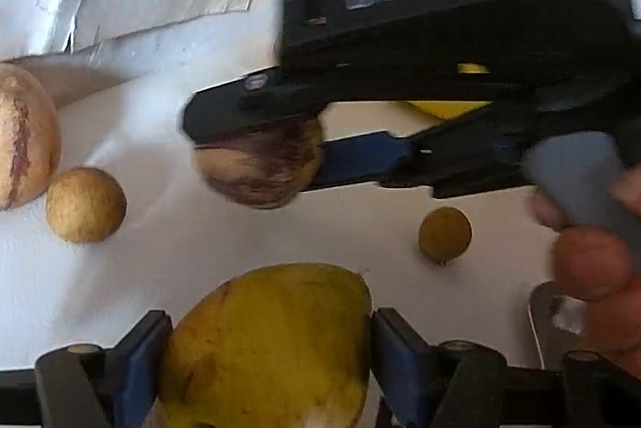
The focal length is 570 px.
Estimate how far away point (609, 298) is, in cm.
12.5
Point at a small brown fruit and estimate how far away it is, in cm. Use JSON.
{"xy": [86, 203], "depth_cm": 18.0}
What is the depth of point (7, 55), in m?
0.189
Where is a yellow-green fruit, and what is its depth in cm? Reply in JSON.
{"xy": [262, 389], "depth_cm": 11.4}
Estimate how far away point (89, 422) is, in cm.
7.4
